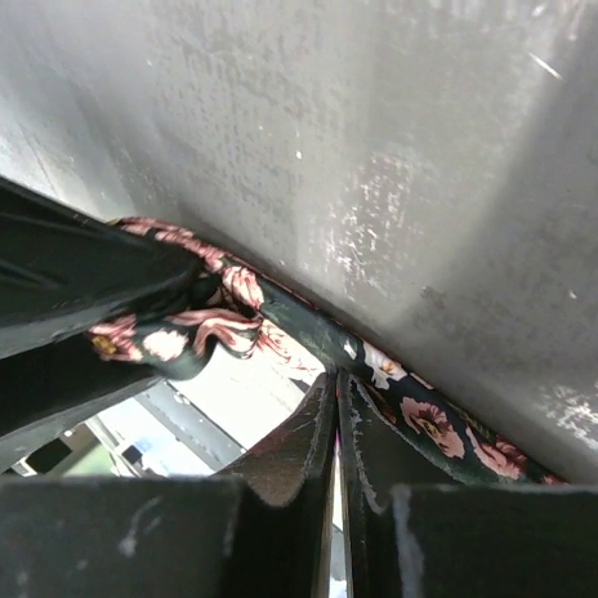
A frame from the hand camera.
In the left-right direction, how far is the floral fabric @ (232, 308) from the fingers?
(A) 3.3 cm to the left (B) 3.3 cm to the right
A
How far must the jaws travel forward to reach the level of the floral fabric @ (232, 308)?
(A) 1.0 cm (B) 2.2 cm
B
